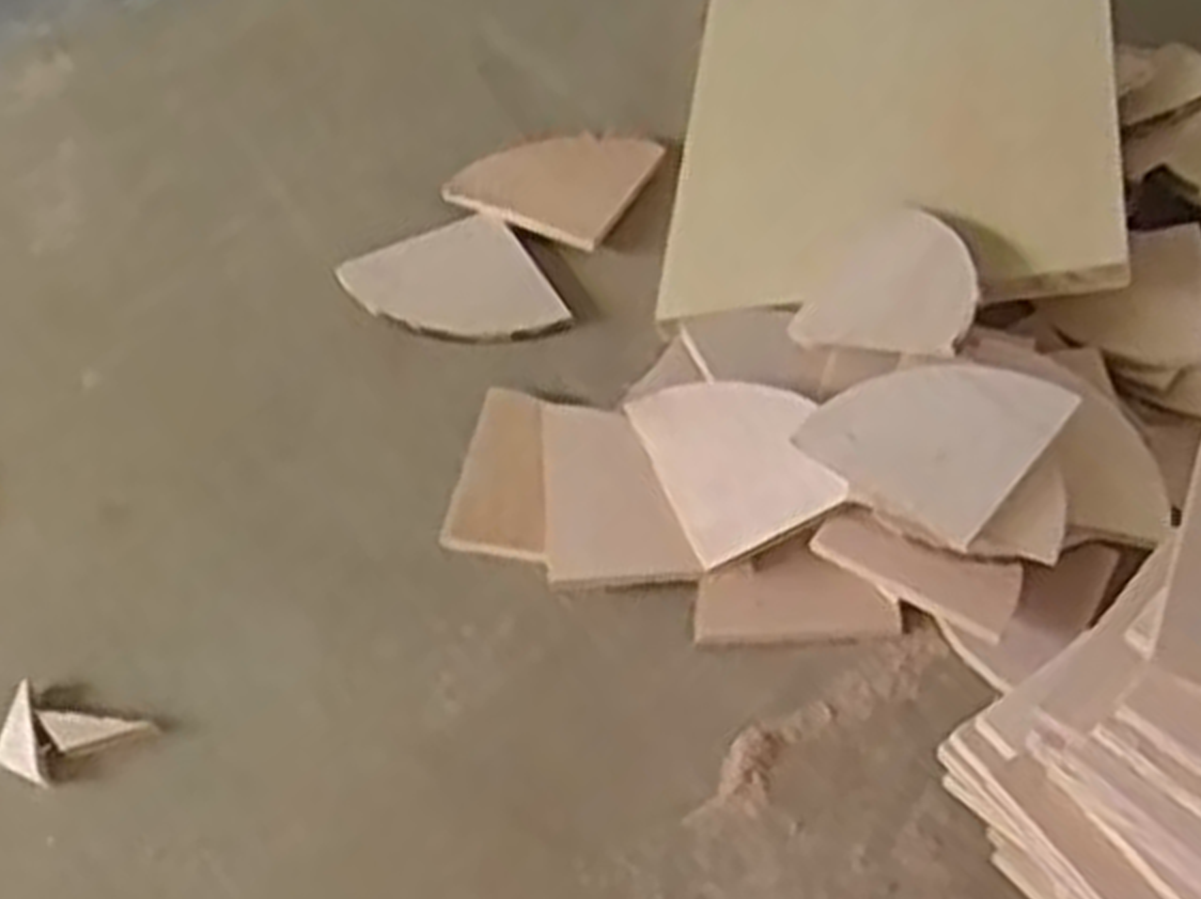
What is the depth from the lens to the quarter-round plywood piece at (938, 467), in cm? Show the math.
Opposite edges: (1002, 367), (886, 517)
Physical size across the view ≈ 8.9 cm
Size in the image = sqrt((1002 - 886)^2 + (517 - 367)^2) = 190 px
Focal length ≈ 1540 px
Distance = focal length * physical size / size in the image = 1540 * 8.9 / 190 = 72.1 cm
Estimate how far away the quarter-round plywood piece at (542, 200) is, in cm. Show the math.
Opposite edges: (443, 196), (668, 151)
Physical size across the view ≈ 13.8 cm
Size in the image = sqrt((668 - 443)^2 + (196 - 151)^2) = 229 px
Distance = focal length * physical size / size in the image = 1540 * 13.8 / 229 = 92.8 cm
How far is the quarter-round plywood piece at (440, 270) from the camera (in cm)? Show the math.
Opposite edges: (336, 277), (548, 277)
Physical size across the view ≈ 12.0 cm
Size in the image = 548 - 336 = 212 px
Distance = focal length * physical size / size in the image = 1540 * 12.0 / 212 = 87.2 cm
